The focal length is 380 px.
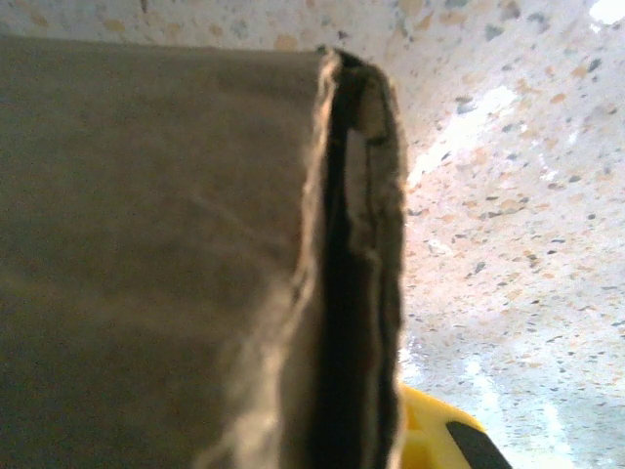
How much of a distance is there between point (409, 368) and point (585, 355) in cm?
5.9

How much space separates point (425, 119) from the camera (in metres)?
0.071

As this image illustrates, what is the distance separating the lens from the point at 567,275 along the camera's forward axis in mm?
98

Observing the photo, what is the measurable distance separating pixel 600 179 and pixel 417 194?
0.036 m

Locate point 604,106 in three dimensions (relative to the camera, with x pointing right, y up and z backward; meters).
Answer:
(0.050, 0.023, -0.065)

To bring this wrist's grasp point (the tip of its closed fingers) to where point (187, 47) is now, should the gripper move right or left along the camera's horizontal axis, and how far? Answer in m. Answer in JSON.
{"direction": "left", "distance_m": 0.023}

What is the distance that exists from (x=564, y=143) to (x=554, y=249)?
31mm

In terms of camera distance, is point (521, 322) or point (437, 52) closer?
point (437, 52)

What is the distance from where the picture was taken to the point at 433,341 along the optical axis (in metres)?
0.132

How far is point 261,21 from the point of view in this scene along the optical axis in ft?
0.202

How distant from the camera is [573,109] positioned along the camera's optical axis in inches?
2.60

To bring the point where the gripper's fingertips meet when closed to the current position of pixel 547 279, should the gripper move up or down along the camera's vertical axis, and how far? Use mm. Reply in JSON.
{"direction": "up", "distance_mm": 24}

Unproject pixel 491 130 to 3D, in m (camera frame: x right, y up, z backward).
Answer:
(0.033, 0.020, -0.071)

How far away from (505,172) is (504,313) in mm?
54

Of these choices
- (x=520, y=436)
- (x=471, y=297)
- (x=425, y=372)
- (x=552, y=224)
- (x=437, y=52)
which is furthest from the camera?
(x=520, y=436)

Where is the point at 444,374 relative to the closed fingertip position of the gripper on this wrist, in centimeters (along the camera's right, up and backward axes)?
(5.0, -1.9, -5.7)

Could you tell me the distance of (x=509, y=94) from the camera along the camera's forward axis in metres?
0.065

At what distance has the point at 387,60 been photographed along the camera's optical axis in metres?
0.064

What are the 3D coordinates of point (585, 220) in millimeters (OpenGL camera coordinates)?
(60, 4, -84)

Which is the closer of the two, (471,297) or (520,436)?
(471,297)

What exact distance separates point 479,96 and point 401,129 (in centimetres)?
1.4

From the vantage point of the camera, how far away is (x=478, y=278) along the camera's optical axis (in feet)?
0.339

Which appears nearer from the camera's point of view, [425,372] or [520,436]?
[425,372]

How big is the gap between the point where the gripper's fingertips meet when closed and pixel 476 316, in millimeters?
55

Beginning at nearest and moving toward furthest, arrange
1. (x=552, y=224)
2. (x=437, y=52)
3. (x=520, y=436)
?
1. (x=437, y=52)
2. (x=552, y=224)
3. (x=520, y=436)

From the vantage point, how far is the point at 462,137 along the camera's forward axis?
0.073 m
